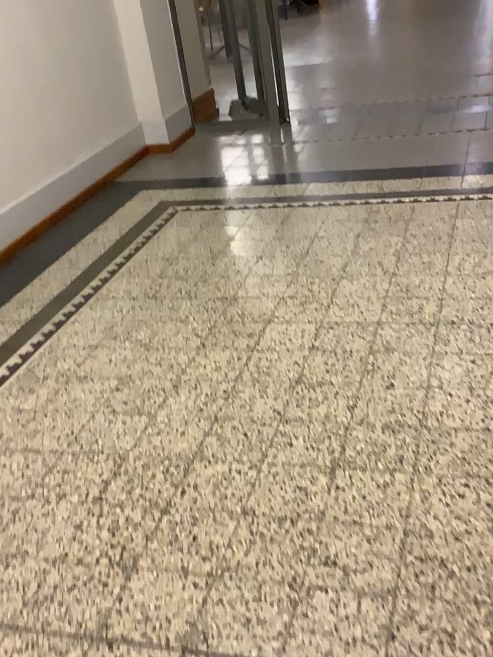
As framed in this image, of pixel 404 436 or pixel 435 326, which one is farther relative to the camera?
pixel 435 326

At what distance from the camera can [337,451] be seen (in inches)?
85.3

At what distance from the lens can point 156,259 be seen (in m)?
3.58

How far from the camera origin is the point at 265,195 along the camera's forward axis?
4208 millimetres

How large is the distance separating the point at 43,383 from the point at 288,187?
2010mm

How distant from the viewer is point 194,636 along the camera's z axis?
1.68m

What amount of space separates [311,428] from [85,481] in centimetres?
64

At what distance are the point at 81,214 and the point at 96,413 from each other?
205 cm

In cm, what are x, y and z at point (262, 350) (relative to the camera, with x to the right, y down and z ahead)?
(5, 7, 272)

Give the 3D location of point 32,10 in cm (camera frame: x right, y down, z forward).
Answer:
(-111, -164, 411)

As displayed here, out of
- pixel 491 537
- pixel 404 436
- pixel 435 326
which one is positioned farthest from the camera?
pixel 435 326

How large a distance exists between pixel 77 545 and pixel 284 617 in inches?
22.5

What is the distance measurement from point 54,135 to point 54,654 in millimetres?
3224

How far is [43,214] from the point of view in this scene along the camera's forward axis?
167 inches

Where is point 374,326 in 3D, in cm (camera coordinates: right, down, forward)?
(44, 0, 274)

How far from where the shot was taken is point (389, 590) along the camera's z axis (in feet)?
5.60

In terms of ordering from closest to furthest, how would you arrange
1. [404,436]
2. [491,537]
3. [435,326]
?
[491,537]
[404,436]
[435,326]

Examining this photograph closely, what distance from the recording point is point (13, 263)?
150 inches

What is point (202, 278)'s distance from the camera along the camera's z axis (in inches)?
131

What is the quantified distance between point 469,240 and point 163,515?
189 centimetres

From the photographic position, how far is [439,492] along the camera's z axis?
1.95 meters
